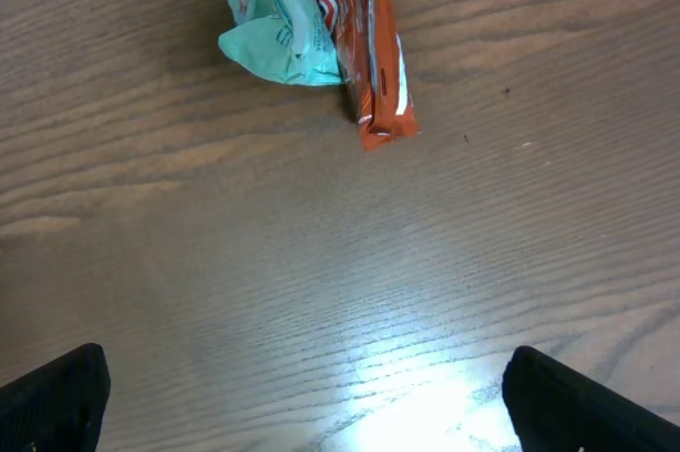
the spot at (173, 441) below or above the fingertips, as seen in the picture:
Below
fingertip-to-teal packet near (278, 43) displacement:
Left by 0.5 in, then up by 2.4 in, then forward by 6.8 in
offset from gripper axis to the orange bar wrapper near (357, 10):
Right by 1.3 in, then up by 3.0 in
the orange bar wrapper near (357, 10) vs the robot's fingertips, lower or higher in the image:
Higher
